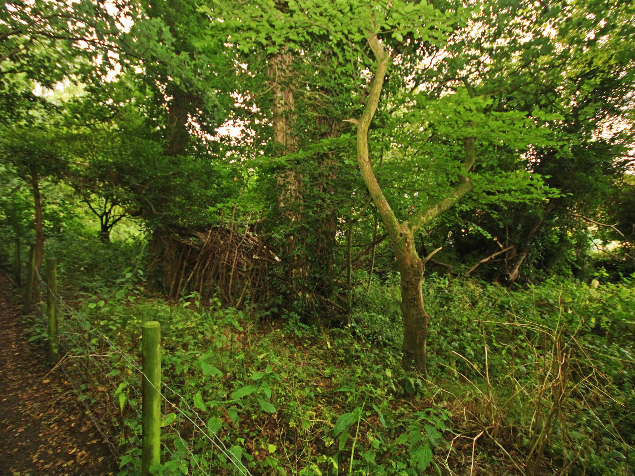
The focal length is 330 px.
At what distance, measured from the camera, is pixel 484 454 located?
339 cm

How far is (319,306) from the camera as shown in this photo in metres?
6.76

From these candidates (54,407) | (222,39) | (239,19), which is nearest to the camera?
(54,407)

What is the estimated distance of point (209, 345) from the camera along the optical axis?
446cm

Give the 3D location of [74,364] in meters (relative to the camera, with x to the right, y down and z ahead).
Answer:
(-3.15, 1.63, 4.23)

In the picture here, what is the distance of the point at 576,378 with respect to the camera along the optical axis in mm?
5493

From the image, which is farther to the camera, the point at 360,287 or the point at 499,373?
the point at 360,287

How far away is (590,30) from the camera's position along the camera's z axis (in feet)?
25.2

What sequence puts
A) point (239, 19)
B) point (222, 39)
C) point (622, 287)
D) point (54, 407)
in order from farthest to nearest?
point (622, 287) → point (222, 39) → point (239, 19) → point (54, 407)

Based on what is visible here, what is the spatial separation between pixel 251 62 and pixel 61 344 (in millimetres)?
6191

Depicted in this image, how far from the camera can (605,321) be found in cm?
647

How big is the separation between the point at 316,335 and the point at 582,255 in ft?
37.3

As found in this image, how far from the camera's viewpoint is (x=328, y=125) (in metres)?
6.90

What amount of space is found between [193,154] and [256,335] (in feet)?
19.0

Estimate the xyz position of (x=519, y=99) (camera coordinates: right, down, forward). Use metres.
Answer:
(4.80, -3.30, 7.96)

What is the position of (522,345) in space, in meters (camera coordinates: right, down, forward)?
(3.76, 1.98, 6.13)

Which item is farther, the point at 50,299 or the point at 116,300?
the point at 116,300

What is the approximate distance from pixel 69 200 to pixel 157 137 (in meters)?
4.18

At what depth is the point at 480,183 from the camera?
18.3 feet

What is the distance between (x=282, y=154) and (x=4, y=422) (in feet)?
17.3

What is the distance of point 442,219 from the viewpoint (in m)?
9.70

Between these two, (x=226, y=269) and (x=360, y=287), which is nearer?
(x=226, y=269)

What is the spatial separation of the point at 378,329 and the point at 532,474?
375 cm
